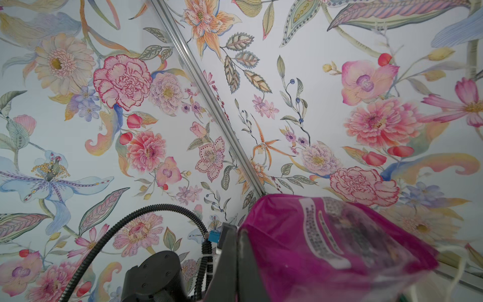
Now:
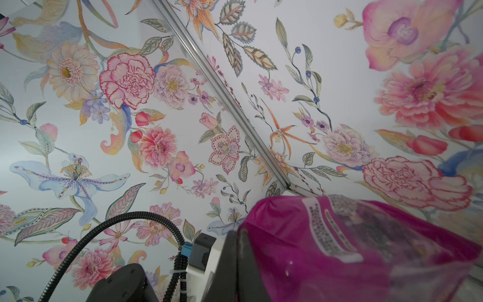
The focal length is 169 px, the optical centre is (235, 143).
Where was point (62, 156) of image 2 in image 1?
[36, 153]
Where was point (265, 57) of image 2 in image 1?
[263, 81]
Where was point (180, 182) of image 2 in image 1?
[166, 188]
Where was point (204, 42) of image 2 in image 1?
[204, 59]
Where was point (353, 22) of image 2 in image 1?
[335, 71]
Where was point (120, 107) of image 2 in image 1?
[112, 107]
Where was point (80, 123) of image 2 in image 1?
[65, 119]
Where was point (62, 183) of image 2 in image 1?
[31, 184]
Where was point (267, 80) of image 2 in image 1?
[261, 100]
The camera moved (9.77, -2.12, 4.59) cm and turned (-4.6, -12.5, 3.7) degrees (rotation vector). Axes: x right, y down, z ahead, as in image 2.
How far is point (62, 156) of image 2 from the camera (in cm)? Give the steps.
Match in image 1: (36, 153)
Lens distortion: small
Without the rotation = (36, 153) rotated by (4.6, 12.5, -3.7) degrees = (108, 148)
Parallax in x = 108 - 62 = 46 px
Pixels from centre = 108 - 235 = -127 px
Depth = (focal length × move right - pixels from centre × move ahead) / parallax = (169 × 9.77 - (-127) × 4.59) / 46 = (1651.13 - (-582.93)) / 46 = 2234.06 / 46 = 48.6 cm
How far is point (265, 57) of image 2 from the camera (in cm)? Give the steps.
Match in image 1: (263, 81)
Lens distortion: small, but non-square pixels can throw off triangulation
Depth ≈ 38.9 cm
